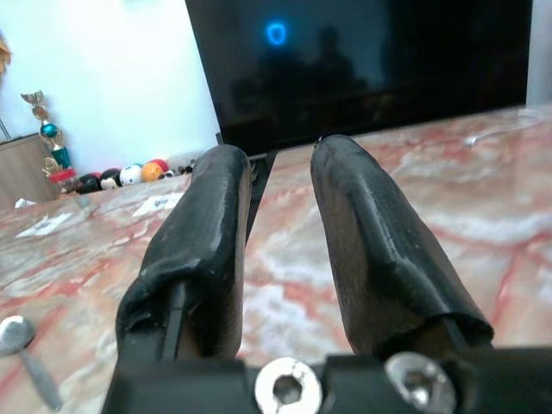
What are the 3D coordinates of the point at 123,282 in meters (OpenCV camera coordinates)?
(-0.205, 0.111, 0.476)

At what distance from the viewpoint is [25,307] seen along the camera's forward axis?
1.559ft

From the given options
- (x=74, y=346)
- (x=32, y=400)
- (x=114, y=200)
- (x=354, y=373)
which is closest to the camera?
(x=354, y=373)

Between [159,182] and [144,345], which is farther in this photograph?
[159,182]

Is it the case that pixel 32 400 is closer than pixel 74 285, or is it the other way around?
pixel 32 400

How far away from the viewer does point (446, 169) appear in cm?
56.2

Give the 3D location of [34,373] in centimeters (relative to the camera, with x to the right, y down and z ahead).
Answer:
(-24.0, 17.4, 35.0)

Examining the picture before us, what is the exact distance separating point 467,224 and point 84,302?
490 millimetres

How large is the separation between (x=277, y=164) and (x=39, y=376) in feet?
1.89

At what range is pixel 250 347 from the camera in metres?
0.30

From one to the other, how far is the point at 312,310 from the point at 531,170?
1.337 feet

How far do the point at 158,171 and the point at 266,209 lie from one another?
97.3 centimetres

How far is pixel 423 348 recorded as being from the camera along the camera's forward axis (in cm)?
6.9

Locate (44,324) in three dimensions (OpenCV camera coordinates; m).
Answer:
(-0.282, 0.152, 0.427)

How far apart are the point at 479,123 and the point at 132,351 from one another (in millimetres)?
876

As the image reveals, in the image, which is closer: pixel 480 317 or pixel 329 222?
pixel 480 317

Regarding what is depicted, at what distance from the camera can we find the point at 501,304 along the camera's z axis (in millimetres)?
284

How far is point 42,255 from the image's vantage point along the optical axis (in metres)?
0.64

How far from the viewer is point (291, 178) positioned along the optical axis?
2.271 feet

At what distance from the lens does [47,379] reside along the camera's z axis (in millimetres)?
337

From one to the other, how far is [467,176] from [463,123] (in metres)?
0.34

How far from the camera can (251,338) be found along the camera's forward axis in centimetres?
31.2

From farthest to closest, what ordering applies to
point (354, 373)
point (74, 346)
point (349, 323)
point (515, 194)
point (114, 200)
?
point (114, 200) → point (515, 194) → point (74, 346) → point (349, 323) → point (354, 373)
